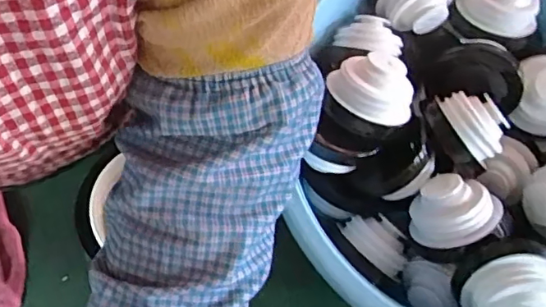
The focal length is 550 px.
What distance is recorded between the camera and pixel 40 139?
28.8cm

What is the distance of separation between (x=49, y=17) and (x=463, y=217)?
34.5cm

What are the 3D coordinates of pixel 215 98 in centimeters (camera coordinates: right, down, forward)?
(-3.1, -2.9, 28.6)

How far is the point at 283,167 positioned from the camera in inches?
12.67

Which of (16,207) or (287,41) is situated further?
(16,207)

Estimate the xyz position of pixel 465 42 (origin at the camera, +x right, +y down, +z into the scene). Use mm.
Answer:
(176, -104, 534)

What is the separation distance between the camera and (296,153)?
0.33m

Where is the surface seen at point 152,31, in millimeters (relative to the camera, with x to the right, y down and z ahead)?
(-58, -58, 255)

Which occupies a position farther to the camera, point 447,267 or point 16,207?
point 16,207

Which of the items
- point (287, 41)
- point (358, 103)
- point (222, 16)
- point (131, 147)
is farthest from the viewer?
point (358, 103)

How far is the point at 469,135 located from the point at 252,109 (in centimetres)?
24.6

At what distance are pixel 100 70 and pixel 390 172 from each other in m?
0.27

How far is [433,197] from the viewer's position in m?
0.46

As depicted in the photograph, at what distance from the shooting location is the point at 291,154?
328mm

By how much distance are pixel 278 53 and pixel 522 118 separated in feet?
1.07

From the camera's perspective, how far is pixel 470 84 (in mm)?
510

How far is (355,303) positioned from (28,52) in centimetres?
28.2

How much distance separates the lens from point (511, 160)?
52.5cm

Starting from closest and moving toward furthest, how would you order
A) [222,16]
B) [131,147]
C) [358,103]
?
[222,16], [131,147], [358,103]

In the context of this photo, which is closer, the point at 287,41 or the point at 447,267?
the point at 287,41

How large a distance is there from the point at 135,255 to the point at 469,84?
0.34 m

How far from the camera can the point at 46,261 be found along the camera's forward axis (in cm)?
52.4

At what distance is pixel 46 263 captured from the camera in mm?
523
